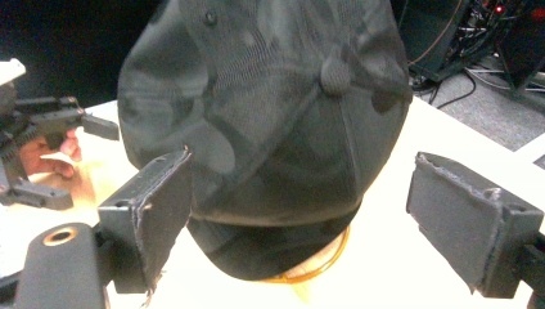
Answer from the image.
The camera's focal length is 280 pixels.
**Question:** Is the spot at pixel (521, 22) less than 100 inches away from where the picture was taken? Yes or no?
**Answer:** yes

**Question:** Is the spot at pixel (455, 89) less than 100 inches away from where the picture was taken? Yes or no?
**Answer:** yes

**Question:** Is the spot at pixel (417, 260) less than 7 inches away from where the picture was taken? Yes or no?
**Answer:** no

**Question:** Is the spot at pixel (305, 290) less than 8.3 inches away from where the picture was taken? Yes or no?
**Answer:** no

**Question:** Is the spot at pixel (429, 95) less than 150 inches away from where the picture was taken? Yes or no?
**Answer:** yes

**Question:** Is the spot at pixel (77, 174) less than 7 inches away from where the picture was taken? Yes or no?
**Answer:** no

